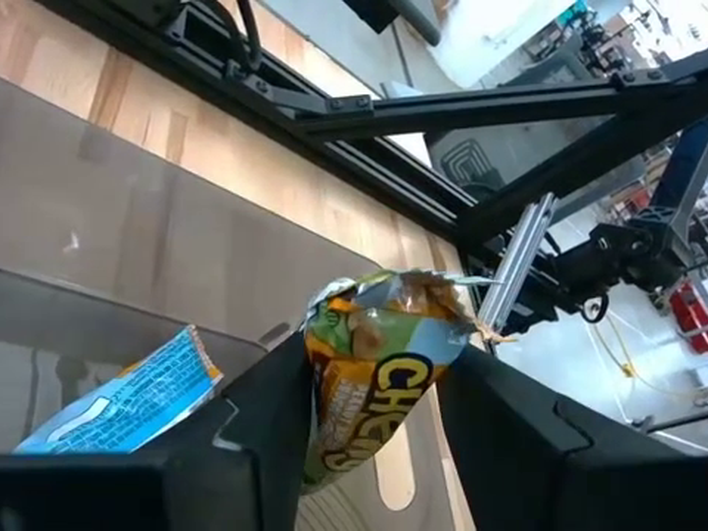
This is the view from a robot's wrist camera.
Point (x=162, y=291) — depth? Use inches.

Point (x=162, y=291) sits 9 in from the camera.

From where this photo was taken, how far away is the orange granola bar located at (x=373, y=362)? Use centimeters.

The camera sees the orange granola bar located at (x=373, y=362) at a depth of 8 cm.

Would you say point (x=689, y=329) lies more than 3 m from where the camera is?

yes

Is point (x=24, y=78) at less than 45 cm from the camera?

yes

